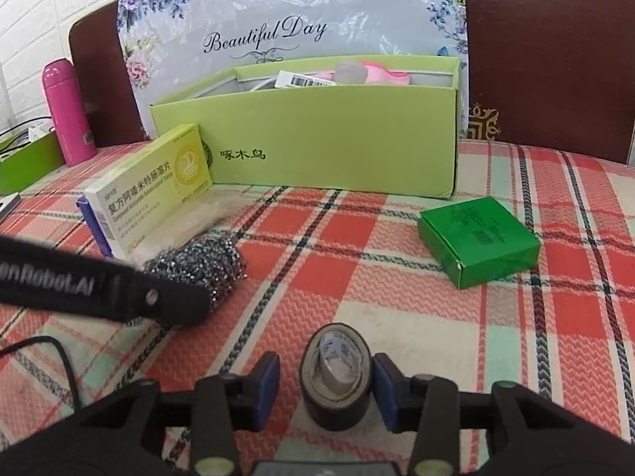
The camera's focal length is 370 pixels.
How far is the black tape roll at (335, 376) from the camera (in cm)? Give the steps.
Actual size ≈ 2.6 cm
Edge pixels: (298, 375), (372, 379)
Apparent size = √((372 - 298)² + (379 - 375)²) = 74 px
Distance = focal length · actual size / apparent size = 370 · 2.6 / 74 = 13.0 cm
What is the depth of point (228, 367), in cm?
17.9
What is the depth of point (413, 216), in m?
0.268
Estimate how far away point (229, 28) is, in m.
0.394
